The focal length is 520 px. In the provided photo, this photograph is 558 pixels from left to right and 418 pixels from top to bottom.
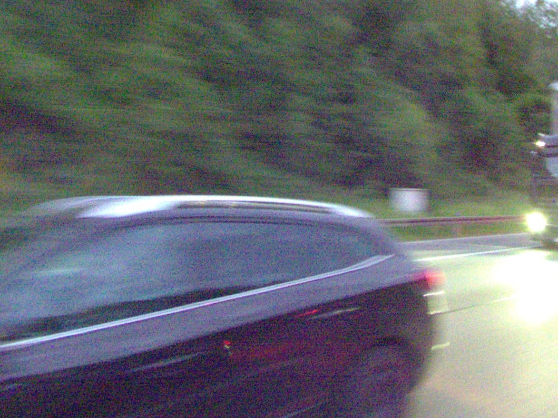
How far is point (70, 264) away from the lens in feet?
11.3

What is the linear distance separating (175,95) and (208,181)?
4000mm

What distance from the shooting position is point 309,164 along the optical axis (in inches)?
1246

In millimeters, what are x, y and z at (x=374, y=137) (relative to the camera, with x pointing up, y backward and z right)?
(4211, -31623, 5879)

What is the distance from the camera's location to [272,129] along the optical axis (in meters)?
27.8

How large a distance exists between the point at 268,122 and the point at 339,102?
9.90 metres

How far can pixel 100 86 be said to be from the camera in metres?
23.0

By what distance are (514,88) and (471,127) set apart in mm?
23585

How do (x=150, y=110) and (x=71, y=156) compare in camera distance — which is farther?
(x=71, y=156)

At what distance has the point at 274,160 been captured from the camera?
29136 mm

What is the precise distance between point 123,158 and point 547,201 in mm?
15205

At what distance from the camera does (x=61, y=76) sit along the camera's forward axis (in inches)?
928

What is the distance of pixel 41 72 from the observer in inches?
906

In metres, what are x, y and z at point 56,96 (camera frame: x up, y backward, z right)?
(4.41, -21.79, -8.95)

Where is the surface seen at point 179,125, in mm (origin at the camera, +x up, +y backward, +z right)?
(3291, -21721, -4020)

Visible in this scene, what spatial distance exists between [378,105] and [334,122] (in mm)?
3205

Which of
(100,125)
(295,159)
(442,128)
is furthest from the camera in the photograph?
(442,128)

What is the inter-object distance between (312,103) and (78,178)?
16605mm

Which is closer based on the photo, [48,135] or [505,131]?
[48,135]

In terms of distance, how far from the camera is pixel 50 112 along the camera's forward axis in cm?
2285

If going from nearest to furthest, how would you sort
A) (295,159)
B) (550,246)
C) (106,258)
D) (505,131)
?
(106,258)
(550,246)
(295,159)
(505,131)

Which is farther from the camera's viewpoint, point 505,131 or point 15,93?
point 505,131

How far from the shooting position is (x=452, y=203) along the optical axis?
89.8 ft
